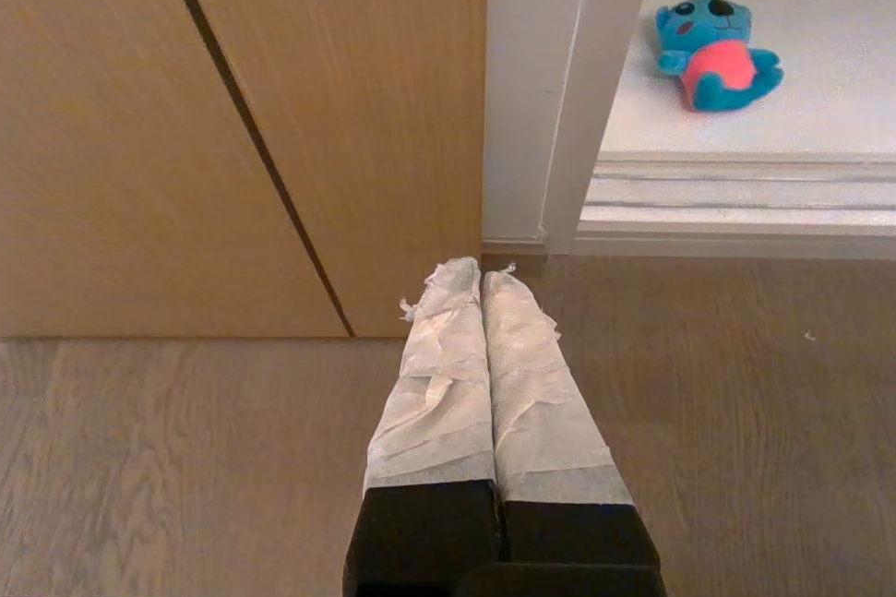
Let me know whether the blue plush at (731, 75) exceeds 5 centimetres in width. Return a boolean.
True
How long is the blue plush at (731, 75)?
About 163 millimetres.
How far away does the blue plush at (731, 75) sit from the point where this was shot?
About 738 millimetres.
